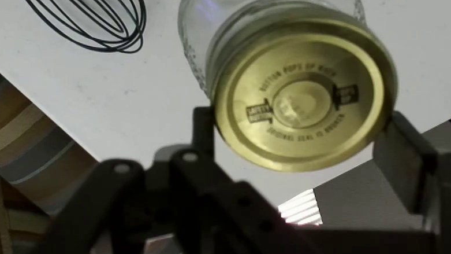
The gold lid has a width of 0.06 m.
